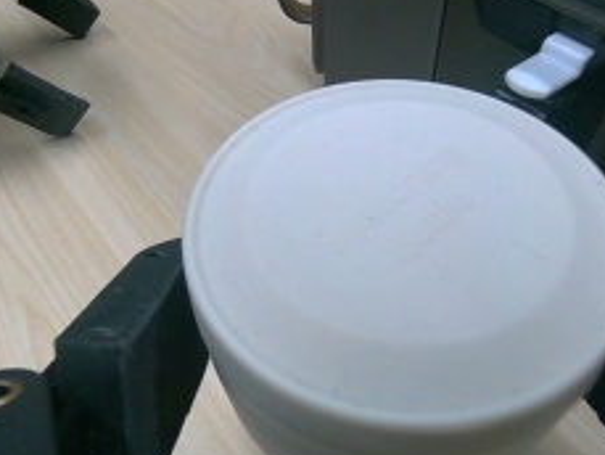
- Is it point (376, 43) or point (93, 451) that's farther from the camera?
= point (376, 43)
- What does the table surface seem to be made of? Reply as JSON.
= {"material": "wood or wood-look laminate"}
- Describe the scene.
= A large white, round-topped object fills much of the view, with a black gripper finger beside it. Behind it is a dark device with a small white lever-like part, and more black parts are at the upper left. Everything is on a pale surface with a wood grain.
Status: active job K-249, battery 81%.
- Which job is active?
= Job K-249
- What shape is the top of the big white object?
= It is round.
